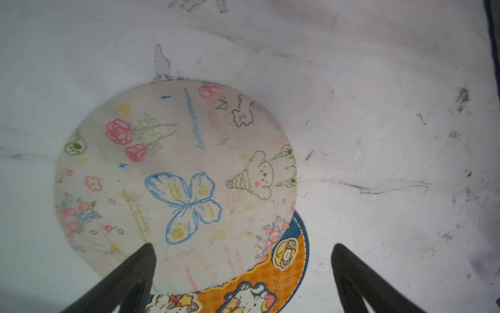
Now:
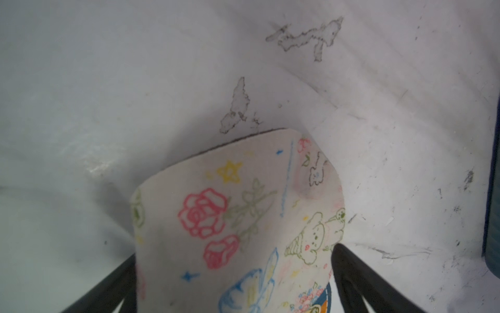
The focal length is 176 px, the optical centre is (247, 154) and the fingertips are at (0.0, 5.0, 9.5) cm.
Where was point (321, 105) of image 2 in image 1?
[239, 52]
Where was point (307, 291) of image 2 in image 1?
[272, 224]
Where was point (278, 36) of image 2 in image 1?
[179, 0]
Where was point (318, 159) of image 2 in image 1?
[240, 101]
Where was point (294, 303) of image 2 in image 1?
[261, 234]
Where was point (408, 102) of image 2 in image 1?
[343, 28]
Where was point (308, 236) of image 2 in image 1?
[255, 173]
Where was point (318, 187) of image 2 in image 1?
[250, 127]
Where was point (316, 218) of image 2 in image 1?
[258, 157]
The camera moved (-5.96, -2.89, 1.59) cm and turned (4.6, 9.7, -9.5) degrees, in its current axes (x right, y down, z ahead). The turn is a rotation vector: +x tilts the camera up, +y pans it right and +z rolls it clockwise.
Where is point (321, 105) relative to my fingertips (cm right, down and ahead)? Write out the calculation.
Match in image 1: (239, 52)
Lens distortion: small
Corrected for the turn = (239, 52) rotated by (-4.6, -9.7, 9.5) degrees = (225, 66)
Parallax in x = 225 - 321 = -96 px
Pixels from centre = 225 - 247 = -22 px
Depth = (focal length * move right - pixels from centre * move ahead) / parallax = (176 * (-5.96) - (-22) * 1.59) / (-96) = (-1048.96 - (-34.98)) / (-96) = -1013.98 / (-96) = 10.6 cm
Right of the camera ≈ 4.5 cm
Down from the camera ≈ -2.8 cm
From the fingertips = (right, down, depth) - fingertips = (4.5, -2.8, 10.6) - (0.0, 5.0, 9.5) = (4.5, -7.8, 1.1) cm
Between the fingers? no
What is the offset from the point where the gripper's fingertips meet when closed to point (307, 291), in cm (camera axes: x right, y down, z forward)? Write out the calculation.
Match in image 1: (272, 224)
Lens distortion: small
Corrected for the turn = (272, 224) rotated by (-4.6, -9.7, 9.5) degrees = (229, 241)
Parallax in x = 229 - 307 = -78 px
Pixels from centre = 229 - 247 = -18 px
Depth = (focal length * move right - pixels from centre * move ahead) / parallax = (176 * (-5.96) - (-18) * 1.59) / (-78) = (-1048.96 - (-28.62)) / (-78) = -1020.34 / (-78) = 13.1 cm
Right of the camera ≈ 4.6 cm
Down from the camera ≈ 9.6 cm
From the fingertips = (right, down, depth) - fingertips = (4.6, 9.6, 13.1) - (0.0, 5.0, 9.5) = (4.6, 4.6, 3.6) cm
Between the fingers? no
